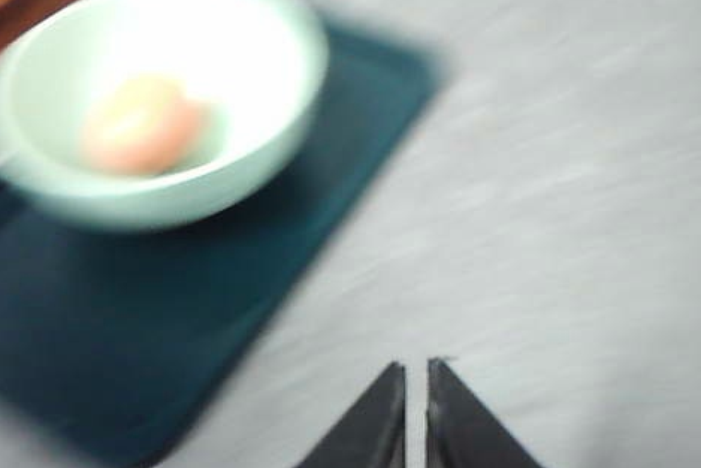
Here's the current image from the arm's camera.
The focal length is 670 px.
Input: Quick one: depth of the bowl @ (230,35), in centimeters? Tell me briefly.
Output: The range from the camera to the bowl @ (230,35) is 33.9cm.
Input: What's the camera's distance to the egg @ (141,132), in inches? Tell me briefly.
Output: The camera sees the egg @ (141,132) at a depth of 12.0in.
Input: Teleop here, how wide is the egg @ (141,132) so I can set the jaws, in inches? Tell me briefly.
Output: The egg @ (141,132) is approximately 2.1in in width.
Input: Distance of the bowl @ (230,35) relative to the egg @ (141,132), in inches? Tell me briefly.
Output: A straight line from the egg @ (141,132) to the bowl @ (230,35) would be 2.8in long.
